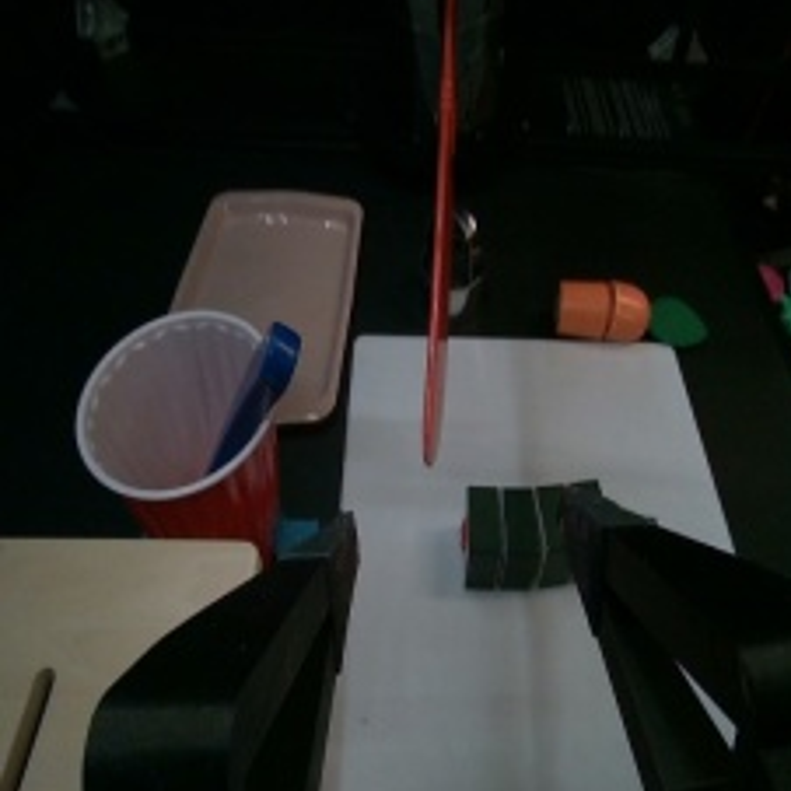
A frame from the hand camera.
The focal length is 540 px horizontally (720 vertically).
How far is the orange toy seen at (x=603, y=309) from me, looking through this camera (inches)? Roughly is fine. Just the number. 18
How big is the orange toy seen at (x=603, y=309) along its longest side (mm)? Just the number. 78
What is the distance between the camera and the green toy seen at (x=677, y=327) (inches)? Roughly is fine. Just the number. 19
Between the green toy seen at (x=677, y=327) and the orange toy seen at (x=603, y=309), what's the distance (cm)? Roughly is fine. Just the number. 8
